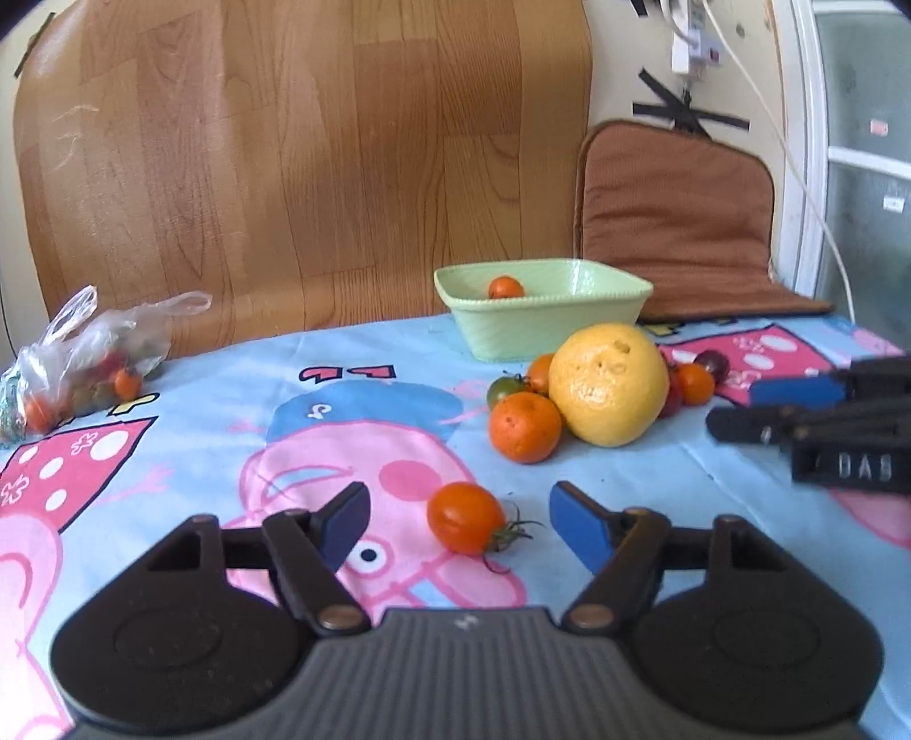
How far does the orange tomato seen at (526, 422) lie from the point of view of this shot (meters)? 0.208 m or so.
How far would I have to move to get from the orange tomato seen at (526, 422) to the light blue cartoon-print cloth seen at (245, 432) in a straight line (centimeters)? Looks like 18.6 cm.
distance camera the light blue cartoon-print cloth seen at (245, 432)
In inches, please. The depth is 10.2 in.
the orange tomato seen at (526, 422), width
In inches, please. I'd say 1.5 in.
